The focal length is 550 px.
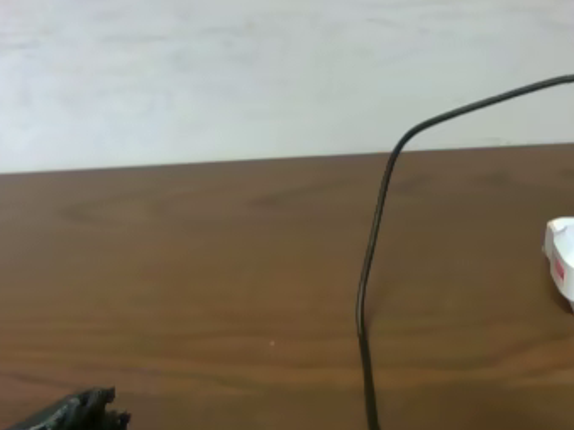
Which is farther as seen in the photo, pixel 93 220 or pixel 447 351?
pixel 93 220

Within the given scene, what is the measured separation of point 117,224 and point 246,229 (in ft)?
0.422

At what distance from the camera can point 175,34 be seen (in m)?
0.592

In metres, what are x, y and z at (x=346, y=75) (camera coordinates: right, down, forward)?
(0.064, -0.147, 0.581)

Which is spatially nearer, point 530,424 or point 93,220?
point 530,424

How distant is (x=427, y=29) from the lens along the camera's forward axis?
0.545 metres

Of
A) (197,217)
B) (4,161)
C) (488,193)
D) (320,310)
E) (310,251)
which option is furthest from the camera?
(4,161)

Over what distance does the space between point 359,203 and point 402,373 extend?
0.726ft

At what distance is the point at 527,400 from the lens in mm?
285

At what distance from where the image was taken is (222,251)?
0.477 m

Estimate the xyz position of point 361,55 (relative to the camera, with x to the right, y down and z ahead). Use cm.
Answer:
(7.8, -16.5, 56.8)

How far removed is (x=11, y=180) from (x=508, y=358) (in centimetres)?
59.1

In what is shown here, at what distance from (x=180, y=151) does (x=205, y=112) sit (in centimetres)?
5.7

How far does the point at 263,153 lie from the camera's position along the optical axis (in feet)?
2.090

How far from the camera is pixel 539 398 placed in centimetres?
28.5

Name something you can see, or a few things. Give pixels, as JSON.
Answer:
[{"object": "cable", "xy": [361, 302]}]

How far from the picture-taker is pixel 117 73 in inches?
24.47

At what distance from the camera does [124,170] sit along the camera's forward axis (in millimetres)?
664
